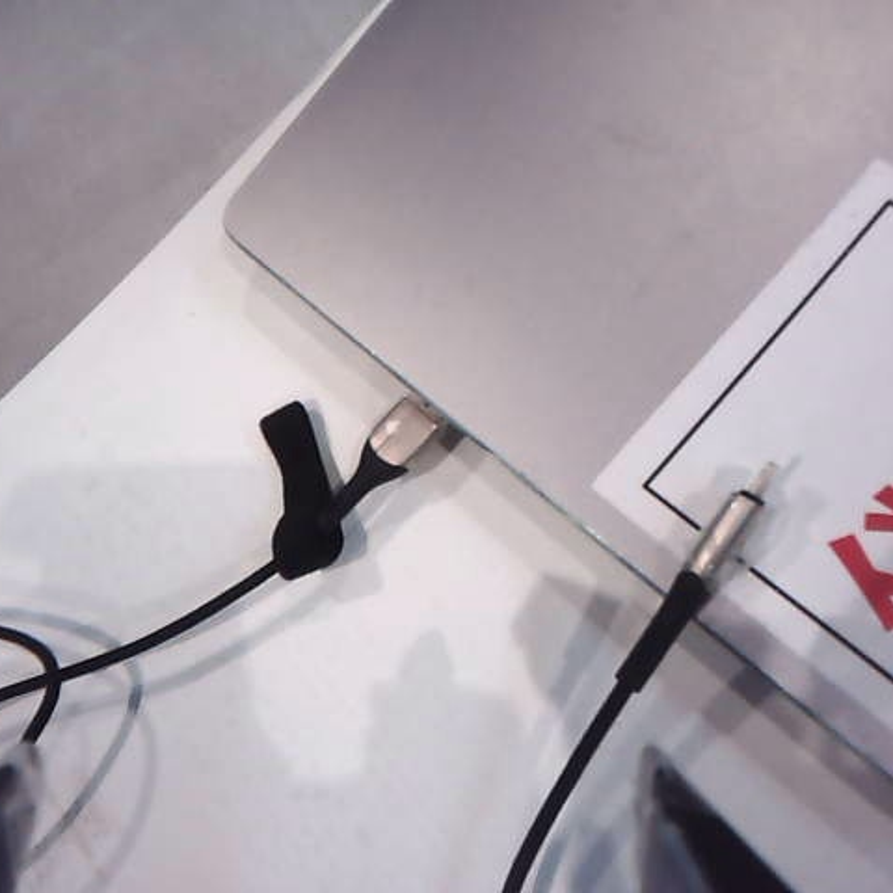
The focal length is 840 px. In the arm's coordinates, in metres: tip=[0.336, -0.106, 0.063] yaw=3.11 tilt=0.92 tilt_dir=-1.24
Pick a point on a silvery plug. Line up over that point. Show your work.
Silvery plug: at (406, 438)
Going straight down, the gripper lands at: (561, 771)
Offset right in the image ≈ -0.031 m
Offset up in the image ≈ 0.075 m
Image right, in the arm's axes = (cos(yaw), sin(yaw)) = (cos(3.11), sin(3.11)) = (-1.000, 0.032)
Image up, in the arm's axes = (-sin(yaw), cos(yaw)) = (-0.032, -1.000)
Move = offset right * image right + offset up * image up = -0.031 * (-1.000, 0.032) + 0.075 * (-0.032, -1.000) = (0.029, -0.076) m
Target = tip + move = (0.336, -0.106) + (0.029, -0.076) = (0.365, -0.182) m
Distance to move = sqrt(0.029^2 + (-0.076)^2) = 0.081 m
Lined up already (within 0.02 m)? 0.081 >= 0.02, so no
